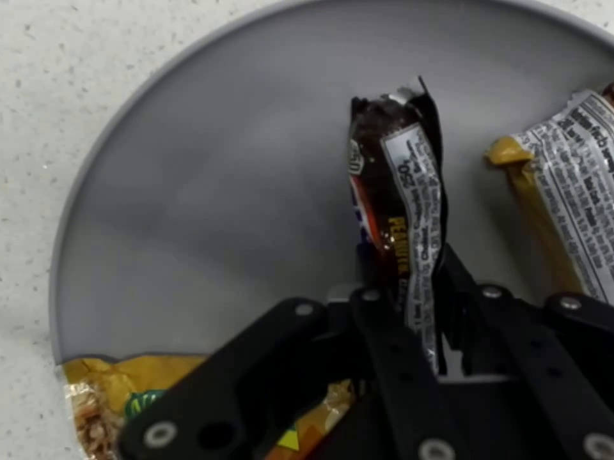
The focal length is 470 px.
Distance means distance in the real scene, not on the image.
(1) Could you work out the distance between pixel 589,260 and pixel 129,214? Round it.
Solution: 0.16 metres
(2) What's the range from the camera to pixel 16,387? Round it.
Solution: 0.22 metres
(3) Is pixel 410,263 further back in the scene than pixel 223,394? Write 1 for yes and 0 for no.
Solution: 1
(4) Is pixel 589,260 further back in the scene than pixel 295,103? Write 1 for yes and 0 for no.
Solution: 0
(5) What's the camera depth reading for pixel 129,214? Round it.
Solution: 0.18 metres
(6) Find the depth of pixel 444,69. Round it.
Solution: 0.15 metres
